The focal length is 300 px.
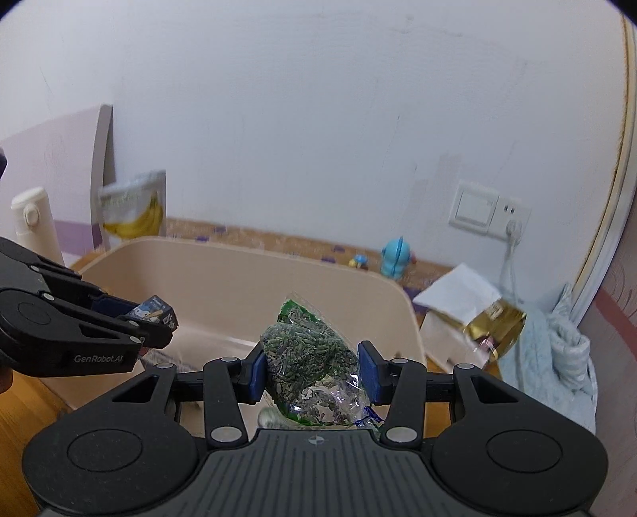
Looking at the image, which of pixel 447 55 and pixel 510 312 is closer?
pixel 510 312

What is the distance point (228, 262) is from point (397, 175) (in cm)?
37.0

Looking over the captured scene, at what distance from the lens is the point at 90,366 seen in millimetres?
108

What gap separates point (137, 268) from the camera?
29.5 centimetres

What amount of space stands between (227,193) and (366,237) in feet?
0.997

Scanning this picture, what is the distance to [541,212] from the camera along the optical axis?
1.570 feet

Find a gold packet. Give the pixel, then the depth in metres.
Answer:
(496, 322), 0.314 metres

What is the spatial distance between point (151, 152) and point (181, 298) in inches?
17.82

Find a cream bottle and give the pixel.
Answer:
[34,223]

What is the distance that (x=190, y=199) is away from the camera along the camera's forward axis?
60.9 cm

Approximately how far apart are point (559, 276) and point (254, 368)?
0.744m

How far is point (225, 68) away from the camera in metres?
0.449

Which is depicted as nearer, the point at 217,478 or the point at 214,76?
the point at 217,478

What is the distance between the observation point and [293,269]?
285 millimetres

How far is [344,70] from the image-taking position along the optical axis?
428 millimetres

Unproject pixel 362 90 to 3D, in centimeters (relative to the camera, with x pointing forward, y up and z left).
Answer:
(44.2, 33.5, -8.2)

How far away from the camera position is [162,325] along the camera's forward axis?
19.5 centimetres

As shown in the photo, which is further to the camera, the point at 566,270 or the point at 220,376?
the point at 566,270

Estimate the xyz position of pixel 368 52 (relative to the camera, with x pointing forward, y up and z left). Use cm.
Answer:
(40.1, 39.8, -9.1)
